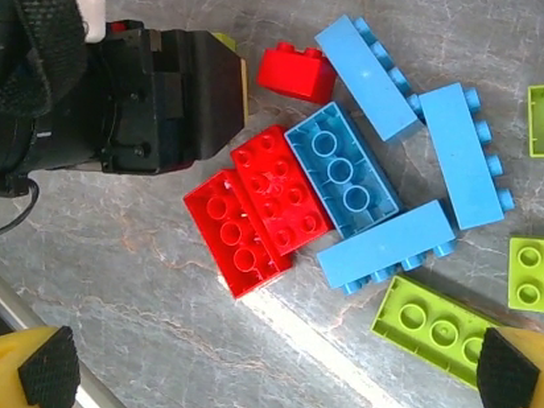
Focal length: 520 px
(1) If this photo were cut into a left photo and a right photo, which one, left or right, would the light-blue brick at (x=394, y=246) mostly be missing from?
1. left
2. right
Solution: 1. left
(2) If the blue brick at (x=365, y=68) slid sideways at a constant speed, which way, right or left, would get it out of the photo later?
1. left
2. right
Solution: 1. left
